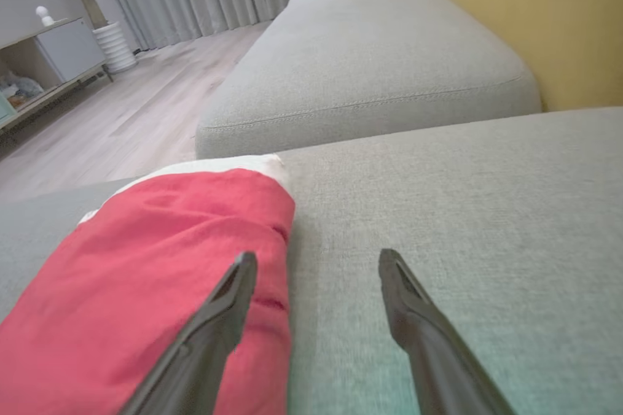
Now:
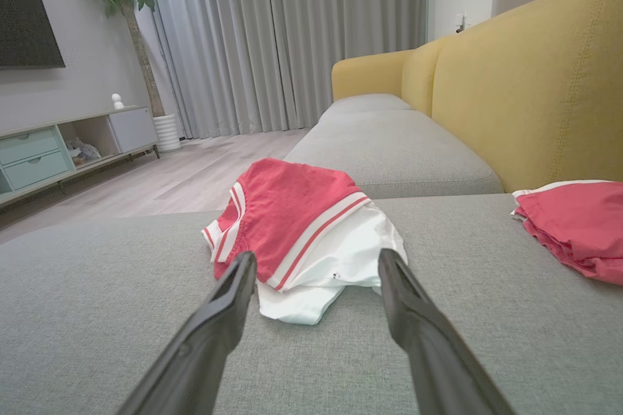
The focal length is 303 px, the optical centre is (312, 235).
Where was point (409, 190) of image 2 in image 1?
[402, 110]
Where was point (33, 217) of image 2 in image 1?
out of view
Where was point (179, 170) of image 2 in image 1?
[135, 95]
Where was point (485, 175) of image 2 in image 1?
[515, 74]
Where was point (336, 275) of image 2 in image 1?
out of view
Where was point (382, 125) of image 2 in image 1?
[364, 4]
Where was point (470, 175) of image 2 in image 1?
[494, 75]
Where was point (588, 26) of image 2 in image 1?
out of view
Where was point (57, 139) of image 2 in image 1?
out of view
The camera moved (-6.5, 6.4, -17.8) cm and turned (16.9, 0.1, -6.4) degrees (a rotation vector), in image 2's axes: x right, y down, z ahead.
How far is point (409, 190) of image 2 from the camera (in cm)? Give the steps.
Match in image 1: (402, 110)
Lens distortion: small
Corrected for the turn = (402, 110) rotated by (-16.9, -0.1, 6.4) degrees = (403, 215)
Disparity in y = 215 - 190 = 25 px
Pixels from centre = 215 - 235 = -20 px
Depth = (focal length * move down - pixels from centre * move ahead) / disparity = (303 * 6.4 - (-20) * (-17.8)) / 25 = (1939.2 - 356) / 25 = 1583.2 / 25 = 63.3 cm
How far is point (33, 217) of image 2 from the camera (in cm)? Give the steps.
Match in image 1: out of view, so can't triangulate
Depth by eye ~ 180.7 cm
